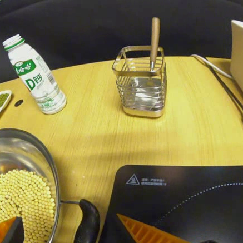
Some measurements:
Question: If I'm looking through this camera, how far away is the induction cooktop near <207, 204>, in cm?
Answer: 16.1 cm

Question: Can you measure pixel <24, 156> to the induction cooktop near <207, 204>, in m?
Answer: 0.268 m

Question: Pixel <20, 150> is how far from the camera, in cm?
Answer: 24.2 cm

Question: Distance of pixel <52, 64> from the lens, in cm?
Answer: 62.4 cm

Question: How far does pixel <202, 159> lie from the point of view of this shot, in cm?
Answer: 24.9 cm

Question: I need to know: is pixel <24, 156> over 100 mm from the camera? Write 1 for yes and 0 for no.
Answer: 1

